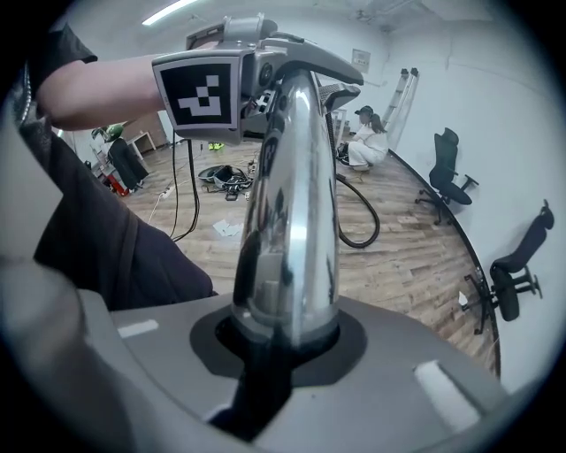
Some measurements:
Prompt: camera to point column 184, row 149 distance pls
I need it in meters. Answer in JSON.
Response: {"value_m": 2.62}

Prompt: How far would I have to move to get from point column 172, row 204 to point column 212, row 251 in a straight line? I need it in meters. Answer in JSON.
Response: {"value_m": 0.97}

Prompt: What's the distance to point column 249, row 148 from the camera position? I need it in meters. Answer in JSON.
Response: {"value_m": 2.31}

Prompt: Let me know the depth of point column 203, row 244. I need it in meters. Answer in JSON.
Response: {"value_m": 1.03}

Prompt: What distance separates point column 397, row 142 from the camera? I need it in meters. Answer in JSON.
Response: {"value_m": 2.10}

Prompt: Please estimate how far point column 397, row 142 lies from point column 249, row 148. I need it in meters. Answer in JSON.
Response: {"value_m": 3.10}

Prompt: Is point column 200, row 236 more in the foreground than point column 172, row 204? Answer in JSON.
Response: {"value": true}

Prompt: Could you estimate how far point column 212, row 251 is from the camera? I need it in meters. Answer in JSON.
Response: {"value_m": 0.99}

